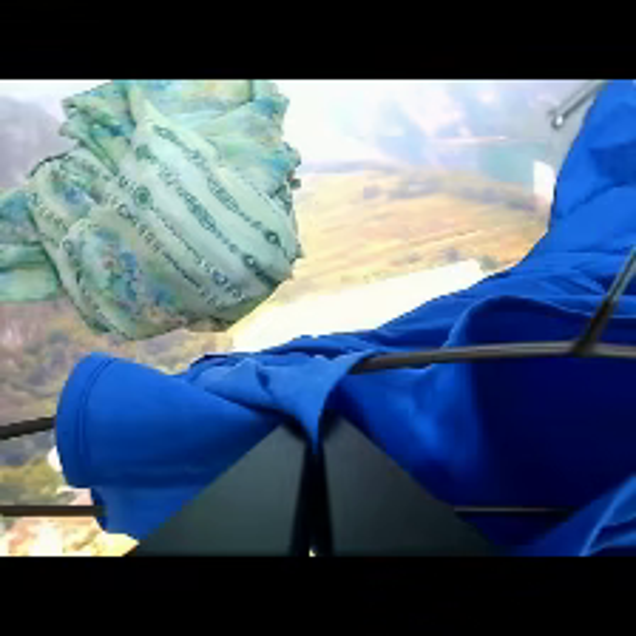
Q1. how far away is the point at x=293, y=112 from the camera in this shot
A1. About 0.782 m.

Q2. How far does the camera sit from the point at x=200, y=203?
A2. About 0.641 m.

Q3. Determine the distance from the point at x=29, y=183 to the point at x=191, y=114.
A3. About 0.189 m.

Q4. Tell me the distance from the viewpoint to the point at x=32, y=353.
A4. About 0.648 m.

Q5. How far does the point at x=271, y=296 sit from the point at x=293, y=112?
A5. About 0.236 m.

